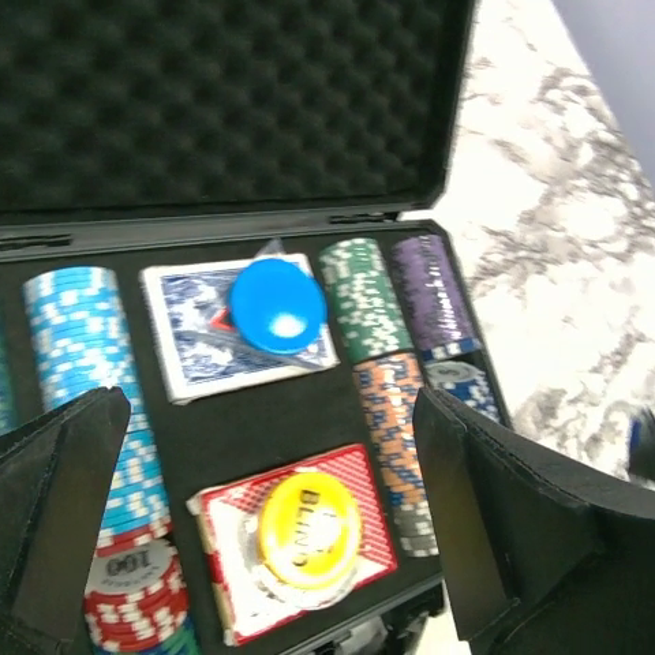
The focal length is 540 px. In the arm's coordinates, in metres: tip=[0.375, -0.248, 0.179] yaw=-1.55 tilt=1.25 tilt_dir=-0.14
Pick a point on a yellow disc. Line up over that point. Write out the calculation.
Yellow disc: pixel (309, 517)
Where the gripper would land: (169, 448)
Offset right in the image: about 0.059 m
Offset up in the image: about -0.029 m
Image right, in the arm's axes = (cos(yaw), sin(yaw)) = (cos(-1.55), sin(-1.55)) = (0.021, -1.000)
Image up, in the arm's axes = (-sin(yaw), cos(yaw)) = (1.000, 0.021)
Move = offset right * image right + offset up * image up = 0.059 * (0.021, -1.000) + (-0.029) * (1.000, 0.021) = (-0.028, -0.060) m
New position = tip + move = (0.375, -0.248) + (-0.028, -0.060) = (0.347, -0.308) m
Length of the move = sqrt((-0.028)^2 + (-0.060)^2) = 0.066 m
Lined up to begin with (within 0.02 m)? 0.066 >= 0.02, so no
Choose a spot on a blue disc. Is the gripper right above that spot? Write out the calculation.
Blue disc: pixel (276, 300)
Where the gripper would land: (169, 448)
Offset right in the image: about 0.041 m
Offset up in the image: about 0.070 m
Image right, in the arm's axes = (cos(yaw), sin(yaw)) = (cos(-1.55), sin(-1.55)) = (0.021, -1.000)
Image up, in the arm's axes = (-sin(yaw), cos(yaw)) = (1.000, 0.021)
Move = offset right * image right + offset up * image up = 0.041 * (0.021, -1.000) + 0.070 * (1.000, 0.021) = (0.071, -0.040) m
New position = tip + move = (0.375, -0.248) + (0.071, -0.040) = (0.446, -0.288) m
Length of the move = sqrt(0.071^2 + (-0.040)^2) = 0.081 m
Lined up (within 0.02 m)? 0.081 >= 0.02, so no
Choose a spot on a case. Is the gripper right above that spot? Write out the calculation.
Case: pixel (127, 137)
Where the gripper would land: (169, 448)
Offset right in the image: about -0.036 m
Offset up in the image: about 0.148 m
Image right, in the arm's axes = (cos(yaw), sin(yaw)) = (cos(-1.55), sin(-1.55)) = (0.021, -1.000)
Image up, in the arm's axes = (-sin(yaw), cos(yaw)) = (1.000, 0.021)
Move = offset right * image right + offset up * image up = -0.036 * (0.021, -1.000) + 0.148 * (1.000, 0.021) = (0.147, 0.039) m
New position = tip + move = (0.375, -0.248) + (0.147, 0.039) = (0.522, -0.209) m
Length of the move = sqrt(0.147^2 + 0.039^2) = 0.152 m
Lined up (within 0.02 m)? 0.152 >= 0.02, so no
